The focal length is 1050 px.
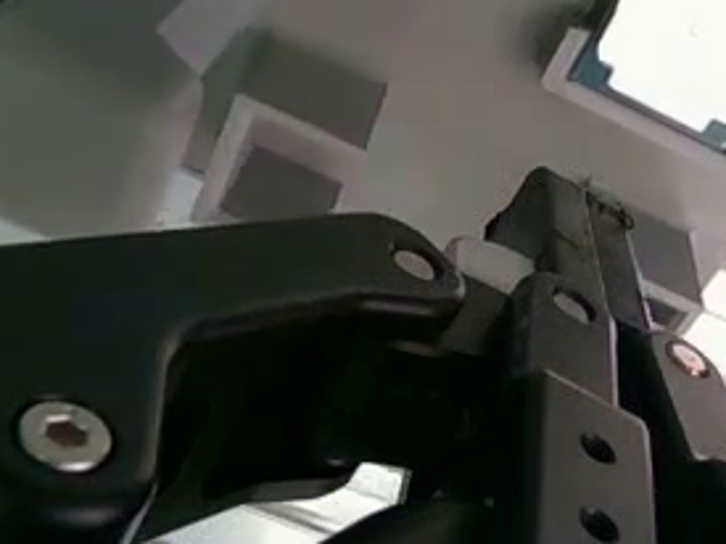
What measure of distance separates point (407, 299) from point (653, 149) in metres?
0.191

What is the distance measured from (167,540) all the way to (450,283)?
30.8 cm

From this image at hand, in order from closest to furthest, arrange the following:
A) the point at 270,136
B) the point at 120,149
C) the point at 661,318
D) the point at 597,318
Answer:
1. the point at 597,318
2. the point at 120,149
3. the point at 661,318
4. the point at 270,136

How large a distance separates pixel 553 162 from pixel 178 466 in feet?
0.674

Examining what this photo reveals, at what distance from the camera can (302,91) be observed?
0.861 feet

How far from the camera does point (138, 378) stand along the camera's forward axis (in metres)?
0.081

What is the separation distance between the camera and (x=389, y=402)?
4.30 inches

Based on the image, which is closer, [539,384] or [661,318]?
[539,384]

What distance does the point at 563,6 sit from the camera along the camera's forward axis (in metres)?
0.263

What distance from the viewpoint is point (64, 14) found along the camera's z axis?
0.477 feet

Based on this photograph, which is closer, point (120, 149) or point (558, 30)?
point (120, 149)

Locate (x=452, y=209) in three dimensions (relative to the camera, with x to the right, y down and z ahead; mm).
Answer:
(26, -18, 298)

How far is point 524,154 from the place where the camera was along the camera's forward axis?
0.936ft

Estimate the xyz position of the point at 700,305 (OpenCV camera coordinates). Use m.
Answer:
(0.086, 0.008, 0.257)

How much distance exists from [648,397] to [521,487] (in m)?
0.039

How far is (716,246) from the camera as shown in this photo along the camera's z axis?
29.1cm

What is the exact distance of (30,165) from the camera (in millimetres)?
147

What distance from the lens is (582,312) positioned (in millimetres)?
122

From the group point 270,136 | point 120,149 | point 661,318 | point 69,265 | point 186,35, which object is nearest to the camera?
point 69,265

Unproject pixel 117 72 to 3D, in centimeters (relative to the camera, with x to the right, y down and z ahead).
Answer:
(-3.2, -2.6, 14.2)

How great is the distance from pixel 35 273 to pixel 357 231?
37mm
